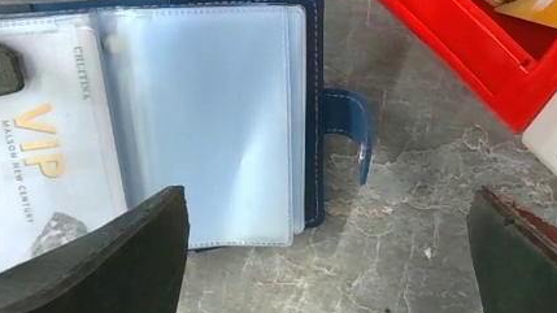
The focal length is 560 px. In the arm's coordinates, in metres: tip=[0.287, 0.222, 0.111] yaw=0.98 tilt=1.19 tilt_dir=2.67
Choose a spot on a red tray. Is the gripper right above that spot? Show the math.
Red tray: pixel (509, 55)
Where the gripper would land: (394, 235)
Gap right in the image ≈ 0.053 m
Gap up in the image ≈ 0.058 m
Image right, in the arm's axes = (cos(yaw), sin(yaw)) = (cos(0.98), sin(0.98)) = (0.557, 0.830)
Image up, in the arm's axes = (-sin(yaw), cos(yaw)) = (-0.830, 0.557)
Move = gap right × image right + gap up × image up = 0.053 × (0.557, 0.830) + 0.058 × (-0.830, 0.557) = (-0.019, 0.076) m
Goal = tip + move = (0.287, 0.222) + (-0.019, 0.076) = (0.268, 0.298) m
Length of the move = √((-0.019)² + 0.076²) = 0.078 m
Lined up (within 0.02 m)? 0.078 ≥ 0.02, so no
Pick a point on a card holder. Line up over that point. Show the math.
Card holder: pixel (155, 53)
Where the gripper would land: (394, 235)
Gap right in the image ≈ -0.066 m
Gap up in the image ≈ 0.056 m
Image right, in the arm's axes = (cos(yaw), sin(yaw)) = (cos(0.98), sin(0.98)) = (0.557, 0.830)
Image up, in the arm's axes = (-sin(yaw), cos(yaw)) = (-0.830, 0.557)
Move = gap right × image right + gap up × image up = -0.066 × (0.557, 0.830) + 0.056 × (-0.830, 0.557) = (-0.083, -0.024) m
Goal = tip + move = (0.287, 0.222) + (-0.083, -0.024) = (0.204, 0.198) m
Length of the move = √((-0.083)² + (-0.024)²) = 0.086 m
Already lined up (within 0.02 m)? 0.086 ≥ 0.02, so no
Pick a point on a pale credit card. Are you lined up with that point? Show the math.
Pale credit card: pixel (5, 159)
Where the gripper would land: (394, 235)
Gap right in the image ≈ -0.114 m
Gap up in the image ≈ 0.019 m
Image right, in the arm's axes = (cos(yaw), sin(yaw)) = (cos(0.98), sin(0.98)) = (0.557, 0.830)
Image up, in the arm's axes = (-sin(yaw), cos(yaw)) = (-0.830, 0.557)
Move = gap right × image right + gap up × image up = -0.114 × (0.557, 0.830) + 0.019 × (-0.830, 0.557) = (-0.079, -0.084) m
Goal = tip + move = (0.287, 0.222) + (-0.079, -0.084) = (0.208, 0.138) m
Length of the move = √((-0.079)² + (-0.084)²) = 0.115 m
Lined up (within 0.02 m)? 0.115 ≥ 0.02, so no
